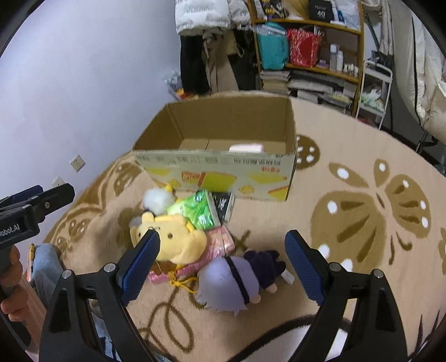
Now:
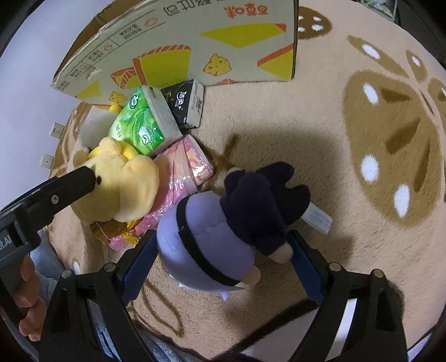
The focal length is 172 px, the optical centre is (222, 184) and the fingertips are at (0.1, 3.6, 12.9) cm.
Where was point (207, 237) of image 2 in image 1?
[244, 274]
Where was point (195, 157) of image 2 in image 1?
[227, 238]
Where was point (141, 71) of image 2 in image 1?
[202, 178]
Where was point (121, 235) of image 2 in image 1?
[167, 272]
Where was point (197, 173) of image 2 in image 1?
[226, 247]
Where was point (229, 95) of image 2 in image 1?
[248, 206]
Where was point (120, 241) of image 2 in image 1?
[162, 277]
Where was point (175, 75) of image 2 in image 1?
[220, 187]
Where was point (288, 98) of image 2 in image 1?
[281, 212]
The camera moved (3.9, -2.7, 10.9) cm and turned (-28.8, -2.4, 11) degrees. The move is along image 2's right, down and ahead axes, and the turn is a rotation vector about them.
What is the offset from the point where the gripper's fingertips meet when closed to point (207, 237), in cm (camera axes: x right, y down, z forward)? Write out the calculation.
Same point in image 1: (244, 274)
Lens distortion: too large to triangulate
Estimated depth ≈ 8.3 cm
Right of the camera = (x - centre x) · depth / focal length = (207 - 222) · 8.3 / 172 = -0.7 cm
Down from the camera = (y - centre y) · depth / focal length = (237 - 184) · 8.3 / 172 = 2.6 cm
Offset = (right, down, depth) - fingertips = (-0.7, 2.6, 8.3) - (0.1, 3.6, 12.9) = (-0.8, -1.0, -4.6) cm
If I closed now, would that point be between the fingertips? no
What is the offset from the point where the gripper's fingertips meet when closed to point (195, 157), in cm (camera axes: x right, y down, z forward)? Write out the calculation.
Same point in image 1: (227, 238)
Lens distortion: small
With the camera's turn undone = (227, 238) rotated by (28.8, 2.4, -11) degrees = (236, 147)
Parallax in x = 236 - 195 = 41 px
Pixels from centre = 236 - 222 = 14 px
Depth = (focal length · move right - pixels from centre · move ahead) / parallax = (172 · 3.9 - 14 · 10.9) / 41 = (670.8 - 152.6) / 41 = 518.2 / 41 = 12.6 cm
Right of the camera = (x - centre x) · depth / focal length = (195 - 222) · 12.6 / 172 = -2.0 cm
Down from the camera = (y - centre y) · depth / focal length = (157 - 184) · 12.6 / 172 = -2.0 cm
Offset = (right, down, depth) - fingertips = (-2.0, -2.0, 12.6) - (0.1, 3.6, 12.9) = (-2.1, -5.6, -0.3) cm
If I closed now, would that point be between the fingertips? no
